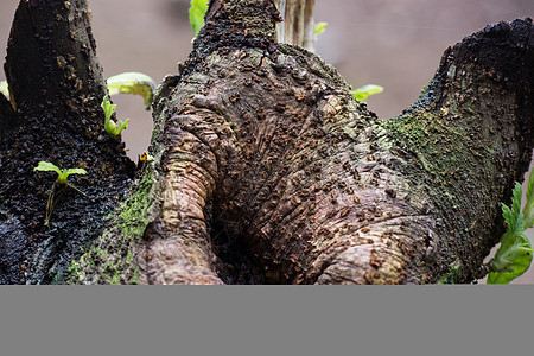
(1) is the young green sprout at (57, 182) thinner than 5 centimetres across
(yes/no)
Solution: yes
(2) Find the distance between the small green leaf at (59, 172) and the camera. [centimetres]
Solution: 26.1 centimetres
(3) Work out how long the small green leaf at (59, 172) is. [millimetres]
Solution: 21 millimetres
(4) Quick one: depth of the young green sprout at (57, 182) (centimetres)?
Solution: 26.8 centimetres
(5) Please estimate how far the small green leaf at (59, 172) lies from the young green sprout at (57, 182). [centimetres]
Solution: 0.9 centimetres
